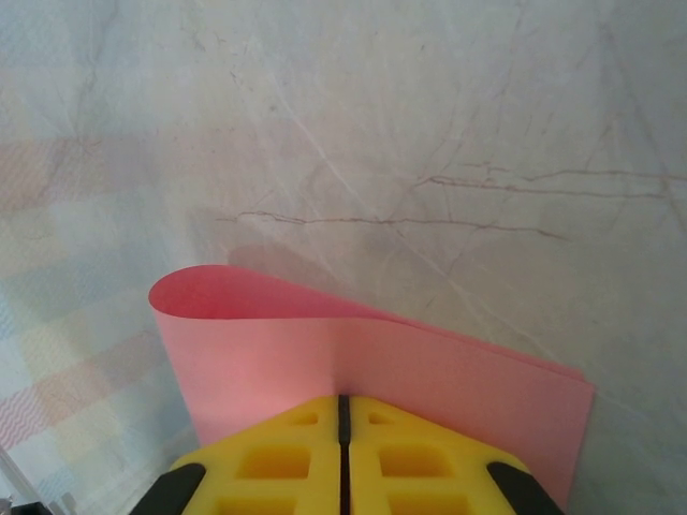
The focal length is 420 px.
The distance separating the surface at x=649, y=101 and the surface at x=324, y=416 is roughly 6.8 cm.
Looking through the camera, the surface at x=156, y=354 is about 14.7 cm away.
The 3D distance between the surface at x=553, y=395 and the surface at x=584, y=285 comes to 1.8 cm.
